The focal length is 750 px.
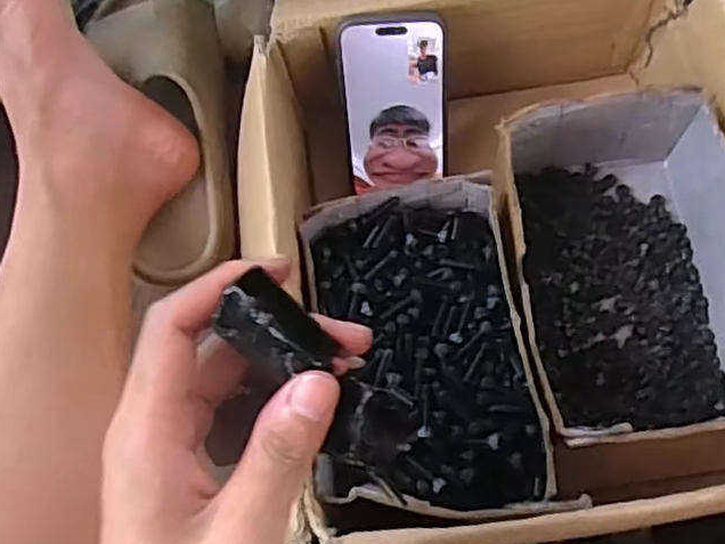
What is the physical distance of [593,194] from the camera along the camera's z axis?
0.55 m

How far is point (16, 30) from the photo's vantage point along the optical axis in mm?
478

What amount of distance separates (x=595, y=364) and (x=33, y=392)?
1.138 ft

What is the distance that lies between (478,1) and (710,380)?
0.30 metres

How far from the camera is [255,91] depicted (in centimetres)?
47.7

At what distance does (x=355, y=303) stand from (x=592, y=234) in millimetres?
200

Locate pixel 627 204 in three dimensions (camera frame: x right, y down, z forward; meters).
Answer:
(0.198, -0.050, 0.549)

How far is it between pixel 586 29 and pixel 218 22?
0.28m

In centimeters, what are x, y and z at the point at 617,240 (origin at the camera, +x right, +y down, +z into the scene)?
(18.7, -2.4, 54.3)

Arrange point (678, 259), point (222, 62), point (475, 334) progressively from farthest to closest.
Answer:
point (222, 62), point (678, 259), point (475, 334)

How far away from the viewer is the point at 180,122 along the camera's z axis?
0.53 meters

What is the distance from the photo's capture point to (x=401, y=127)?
1.647 feet

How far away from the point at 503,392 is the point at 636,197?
0.667 ft

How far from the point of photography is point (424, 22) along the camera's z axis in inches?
18.44

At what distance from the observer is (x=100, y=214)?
0.49 metres

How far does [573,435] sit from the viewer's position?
42.1 centimetres

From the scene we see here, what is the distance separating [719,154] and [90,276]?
0.40m

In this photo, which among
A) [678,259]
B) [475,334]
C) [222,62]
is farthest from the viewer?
[222,62]

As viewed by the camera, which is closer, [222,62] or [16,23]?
[16,23]

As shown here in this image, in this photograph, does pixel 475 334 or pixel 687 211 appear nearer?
pixel 475 334

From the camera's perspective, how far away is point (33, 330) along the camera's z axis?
1.461 ft

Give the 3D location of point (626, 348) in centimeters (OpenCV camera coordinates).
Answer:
(18.4, 5.3, 52.0)
